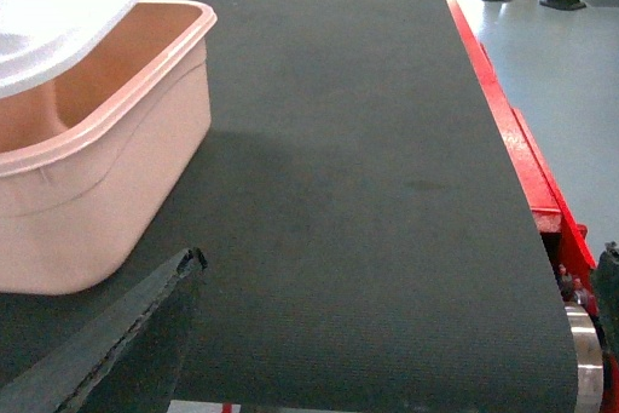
What's the fingertip-to-target distance if the target is the box at <65, 178> in mm? A rough figure will do. Answer in JSON.

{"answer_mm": 271}

